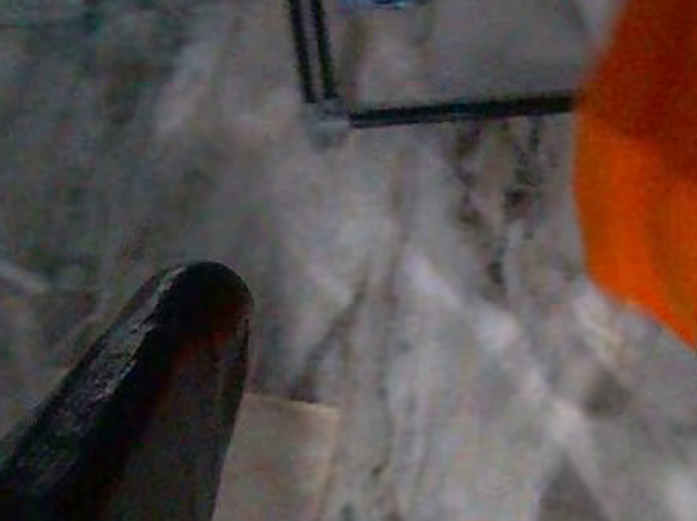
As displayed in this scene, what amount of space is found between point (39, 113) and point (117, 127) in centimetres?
10.7

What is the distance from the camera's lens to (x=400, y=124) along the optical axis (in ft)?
2.775

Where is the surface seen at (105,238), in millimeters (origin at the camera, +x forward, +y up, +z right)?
(851, 24, -279)

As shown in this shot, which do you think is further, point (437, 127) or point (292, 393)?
point (437, 127)

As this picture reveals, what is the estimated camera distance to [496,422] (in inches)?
26.69

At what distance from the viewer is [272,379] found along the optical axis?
2.402ft

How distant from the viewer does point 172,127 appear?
91.5cm

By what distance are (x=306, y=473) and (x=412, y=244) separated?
0.274m

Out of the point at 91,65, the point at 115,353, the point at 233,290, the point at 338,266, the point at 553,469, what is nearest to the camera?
the point at 115,353

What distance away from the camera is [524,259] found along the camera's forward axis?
0.762 meters

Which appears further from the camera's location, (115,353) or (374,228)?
(374,228)

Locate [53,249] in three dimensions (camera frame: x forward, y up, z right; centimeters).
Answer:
(85.4, 1.2, -33.8)

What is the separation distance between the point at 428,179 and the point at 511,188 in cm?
9.9

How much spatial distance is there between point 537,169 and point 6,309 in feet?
2.052

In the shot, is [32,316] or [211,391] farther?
[32,316]

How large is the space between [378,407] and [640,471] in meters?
0.263

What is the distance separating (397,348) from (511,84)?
1.273ft

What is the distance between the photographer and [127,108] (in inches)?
36.83

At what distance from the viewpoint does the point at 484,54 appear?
914 mm

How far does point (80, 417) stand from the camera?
0.064m

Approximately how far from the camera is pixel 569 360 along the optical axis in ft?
2.291

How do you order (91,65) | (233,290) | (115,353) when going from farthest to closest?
(91,65)
(233,290)
(115,353)

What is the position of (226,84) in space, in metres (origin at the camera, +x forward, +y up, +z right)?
(0.938, 0.229, -0.155)
